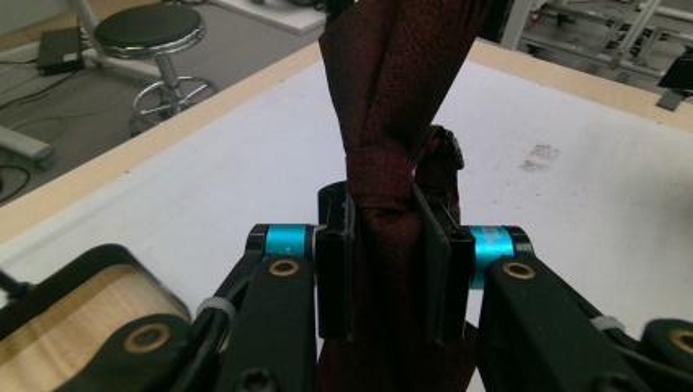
The dark red necktie at (393, 82) is how far from the camera? Give it in inches.
3.0 inches.
What depth would a depth sensor at the camera report for point (210, 35)? Give it in inches.
77.9 inches.
Please compute the straight-line distance between the dark red necktie at (393, 82) and point (275, 33). Give it in inches.
85.2 inches.
Estimate how far point (450, 262) lies from point (249, 204) in the physical scene. Give it in inches.
9.5 inches.
